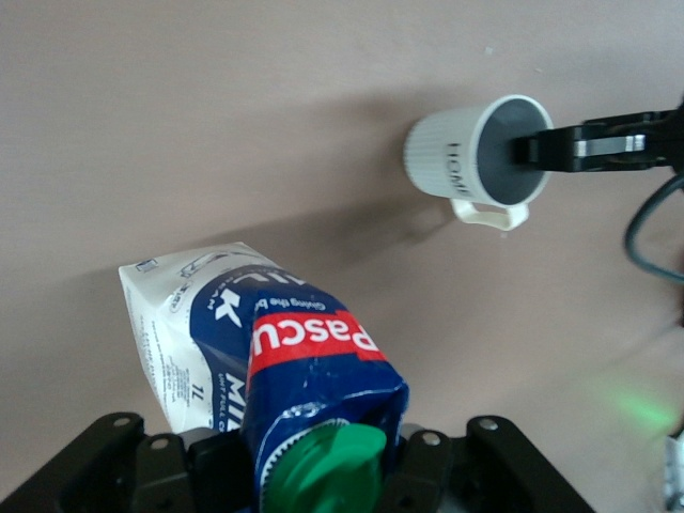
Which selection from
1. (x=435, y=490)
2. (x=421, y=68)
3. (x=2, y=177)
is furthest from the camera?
(x=421, y=68)

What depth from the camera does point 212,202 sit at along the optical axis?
1.061ft

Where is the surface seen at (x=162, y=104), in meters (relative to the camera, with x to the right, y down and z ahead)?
(-0.131, -0.113, 0.296)

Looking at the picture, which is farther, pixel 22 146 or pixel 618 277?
pixel 618 277

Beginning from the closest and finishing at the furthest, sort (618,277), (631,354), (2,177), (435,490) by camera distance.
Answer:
(435,490) → (2,177) → (618,277) → (631,354)

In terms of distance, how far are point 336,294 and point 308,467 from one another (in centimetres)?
29.0

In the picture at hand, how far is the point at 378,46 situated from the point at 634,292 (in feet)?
1.57

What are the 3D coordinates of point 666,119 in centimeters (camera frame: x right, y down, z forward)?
(18.9, -8.4, 24.2)

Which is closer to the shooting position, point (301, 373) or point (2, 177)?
point (301, 373)

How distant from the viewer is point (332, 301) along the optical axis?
144 millimetres

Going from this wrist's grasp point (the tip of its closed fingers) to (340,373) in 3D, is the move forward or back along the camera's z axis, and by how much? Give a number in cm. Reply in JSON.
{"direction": "back", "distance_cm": 5.4}

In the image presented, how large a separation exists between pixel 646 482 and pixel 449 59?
749 millimetres

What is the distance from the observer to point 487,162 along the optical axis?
1.032ft

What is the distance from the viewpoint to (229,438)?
11.2 cm

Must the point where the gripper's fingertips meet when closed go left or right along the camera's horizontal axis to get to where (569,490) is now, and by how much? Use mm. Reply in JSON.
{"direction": "right", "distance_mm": 57}

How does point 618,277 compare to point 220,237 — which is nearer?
point 220,237

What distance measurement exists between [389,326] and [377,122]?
19.5 cm

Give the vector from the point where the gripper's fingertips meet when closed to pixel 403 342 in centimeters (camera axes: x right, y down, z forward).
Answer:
(7.0, 2.1, 26.1)

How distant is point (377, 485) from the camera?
3.68 inches

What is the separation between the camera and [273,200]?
0.34 m

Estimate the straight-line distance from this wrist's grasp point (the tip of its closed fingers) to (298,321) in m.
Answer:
0.06

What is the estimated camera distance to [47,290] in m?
0.29

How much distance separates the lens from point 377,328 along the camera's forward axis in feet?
1.34

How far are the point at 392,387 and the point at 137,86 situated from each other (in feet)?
0.93

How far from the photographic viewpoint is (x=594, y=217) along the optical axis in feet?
1.64

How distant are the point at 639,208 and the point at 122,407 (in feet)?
1.95

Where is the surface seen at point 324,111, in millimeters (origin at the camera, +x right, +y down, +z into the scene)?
(-17, -124, 343)
